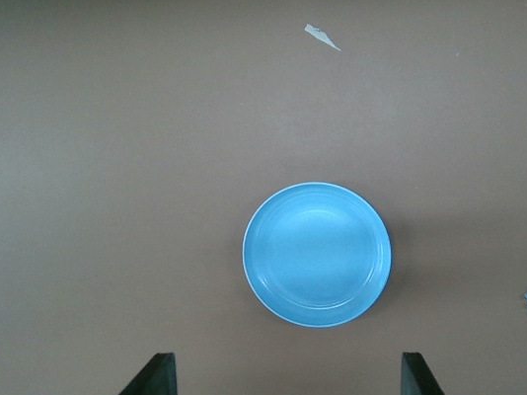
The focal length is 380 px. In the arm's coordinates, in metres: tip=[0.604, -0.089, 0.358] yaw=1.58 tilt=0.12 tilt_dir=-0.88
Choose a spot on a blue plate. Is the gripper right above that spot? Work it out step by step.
Blue plate: pixel (317, 256)
Going straight down, the gripper lands at: (331, 218)
Gap right in the image ≈ -0.020 m
Gap up in the image ≈ -0.051 m
Image right, in the arm's axes = (cos(yaw), sin(yaw)) = (cos(1.58), sin(1.58)) = (-0.009, 1.000)
Image up, in the arm's axes = (-sin(yaw), cos(yaw)) = (-1.000, -0.009)
Move = gap right × image right + gap up × image up = -0.020 × (-0.009, 1.000) + (-0.051) × (-1.000, -0.009) = (0.051, -0.020) m
Goal = tip + move = (0.604, -0.089) + (0.051, -0.020) = (0.655, -0.109) m
Distance to move = √(0.051² + (-0.020)²) = 0.055 m
Lined up (within 0.02 m)? 0.055 ≥ 0.02, so no
